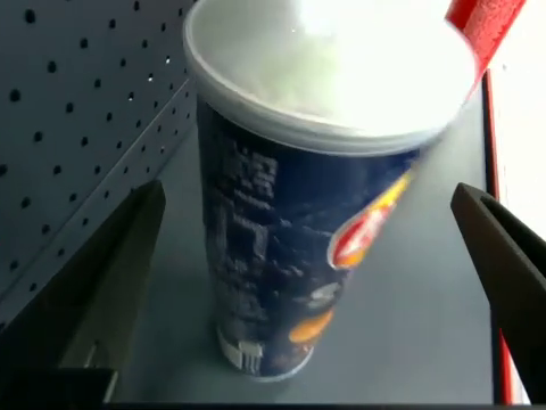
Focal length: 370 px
**Check which of the can @ 283,228 and the spot at 134,41 is farther from the camera.**
the spot at 134,41

**Which of the spot at 374,382 or the spot at 421,239 is the shorter distance from the camera?**
the spot at 374,382

**What's the distance between the can @ 283,228 and the spot at 134,41?**
roughly 22.0 centimeters

**Can you tell me whether the spot at 131,63 or the spot at 48,303 is closer to the camera?**
the spot at 48,303

**Let me know the depth of the spot at 166,281.**
roughly 26.8 centimeters

**Can you tell how far the spot at 345,391 is from the camera?**
roughly 22.8 centimeters

